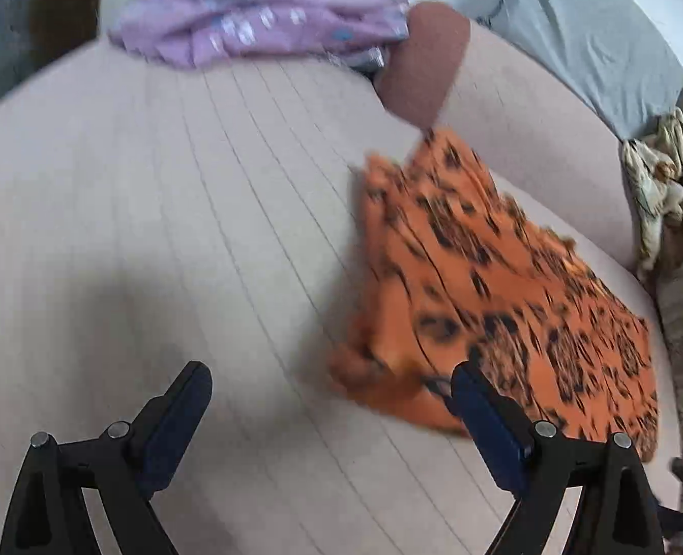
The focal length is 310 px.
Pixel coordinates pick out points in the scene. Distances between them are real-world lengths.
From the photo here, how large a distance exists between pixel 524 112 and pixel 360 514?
1.771ft

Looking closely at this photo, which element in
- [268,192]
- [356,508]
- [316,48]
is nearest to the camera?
[356,508]

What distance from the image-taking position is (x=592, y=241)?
48.2 centimetres

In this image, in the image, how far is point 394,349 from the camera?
140 mm

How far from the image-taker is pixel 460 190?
255 millimetres

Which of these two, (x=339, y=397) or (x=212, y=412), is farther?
(x=339, y=397)

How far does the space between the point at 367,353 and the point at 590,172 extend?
0.566 metres

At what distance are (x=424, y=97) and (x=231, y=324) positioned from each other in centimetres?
42.1

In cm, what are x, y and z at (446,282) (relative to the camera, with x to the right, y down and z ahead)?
(6.4, 0.3, 18.4)

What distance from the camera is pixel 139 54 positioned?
283 mm

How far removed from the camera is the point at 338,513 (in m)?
0.120

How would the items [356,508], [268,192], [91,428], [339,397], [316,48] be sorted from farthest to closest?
[316,48], [268,192], [339,397], [356,508], [91,428]

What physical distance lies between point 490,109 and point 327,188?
1.109 feet

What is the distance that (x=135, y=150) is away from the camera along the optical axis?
19.8cm

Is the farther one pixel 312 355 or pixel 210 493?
pixel 312 355

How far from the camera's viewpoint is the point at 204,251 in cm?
17.4

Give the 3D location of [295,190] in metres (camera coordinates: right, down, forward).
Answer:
(-0.035, -0.067, 0.232)

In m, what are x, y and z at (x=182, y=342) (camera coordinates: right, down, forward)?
(-0.079, 0.033, 0.140)

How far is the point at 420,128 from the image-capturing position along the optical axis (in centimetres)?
42.6

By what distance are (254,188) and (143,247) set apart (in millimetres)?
92

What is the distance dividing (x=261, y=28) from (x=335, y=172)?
257 mm

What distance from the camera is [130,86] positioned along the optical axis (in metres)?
0.243

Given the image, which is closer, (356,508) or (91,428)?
(91,428)
